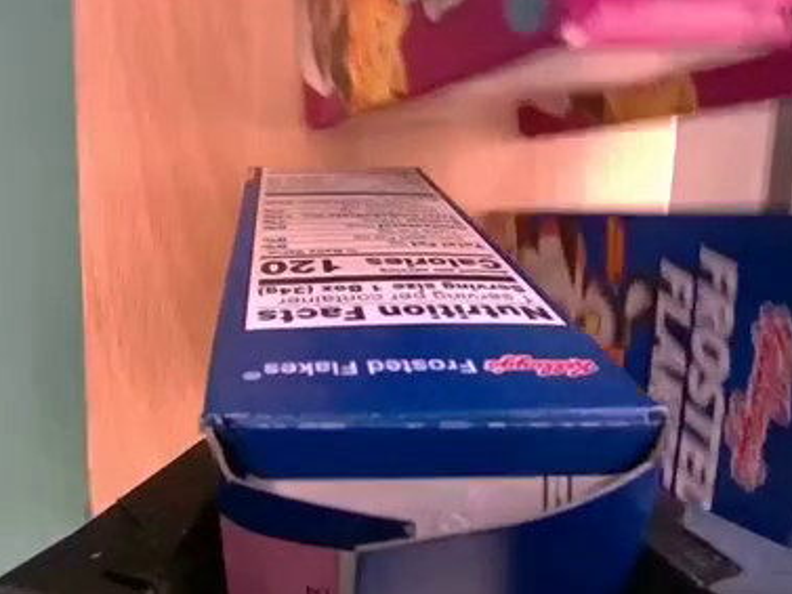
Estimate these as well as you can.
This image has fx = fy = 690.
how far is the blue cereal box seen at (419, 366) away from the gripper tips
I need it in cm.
4.0 centimetres
